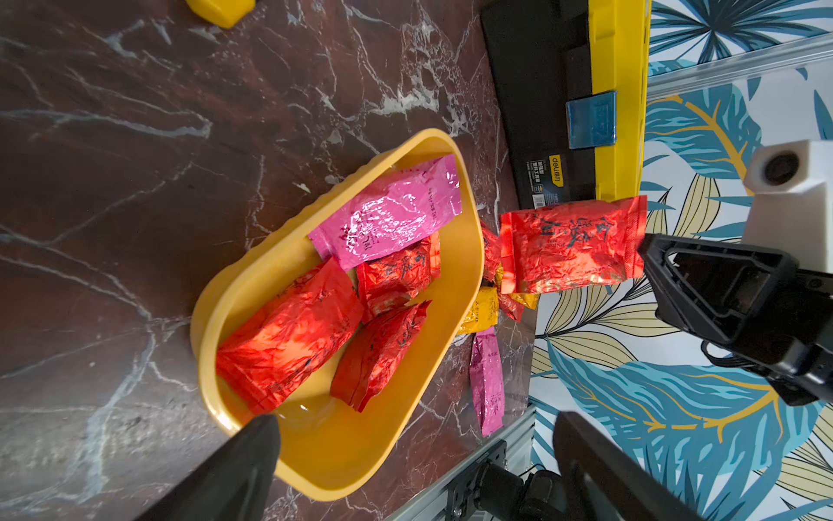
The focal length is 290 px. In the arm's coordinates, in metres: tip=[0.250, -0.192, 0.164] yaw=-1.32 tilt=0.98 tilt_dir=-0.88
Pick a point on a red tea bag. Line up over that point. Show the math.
Red tea bag: at (284, 342)
Spot straight below the gripper: (238, 336)
Error right in the picture ≈ 0.023 m
Error up in the picture ≈ -0.009 m
Picture right, in the arm's axes = (cos(yaw), sin(yaw)) = (cos(-1.32), sin(-1.32)) = (0.248, -0.969)
Picture up, in the arm's axes = (-sin(yaw), cos(yaw)) = (0.969, 0.248)
Move = error right · picture right + error up · picture up = 0.023 · (0.248, -0.969) + (-0.009) · (0.969, 0.248) = (-0.003, -0.025) m
Target = tip + move = (0.250, -0.192) + (-0.003, -0.025) = (0.247, -0.217) m
Distance to move = √((-0.003)² + (-0.025)²) = 0.025 m
Already lined up (within 0.02 m)? 0.025 ≥ 0.02, so no
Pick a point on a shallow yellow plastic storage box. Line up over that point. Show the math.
Shallow yellow plastic storage box: at (336, 443)
Spot straight below the gripper: (238, 336)
Error right in the picture ≈ 0.054 m
Error up in the picture ≈ -0.088 m
Picture right, in the arm's axes = (cos(yaw), sin(yaw)) = (cos(-1.32), sin(-1.32)) = (0.248, -0.969)
Picture up, in the arm's axes = (-sin(yaw), cos(yaw)) = (0.969, 0.248)
Move = error right · picture right + error up · picture up = 0.054 · (0.248, -0.969) + (-0.088) · (0.969, 0.248) = (-0.072, -0.074) m
Target = tip + move = (0.250, -0.192) + (-0.072, -0.074) = (0.178, -0.266) m
Distance to move = √((-0.072)² + (-0.074)²) = 0.103 m
Already lined up (within 0.02 m)? 0.103 ≥ 0.02, so no
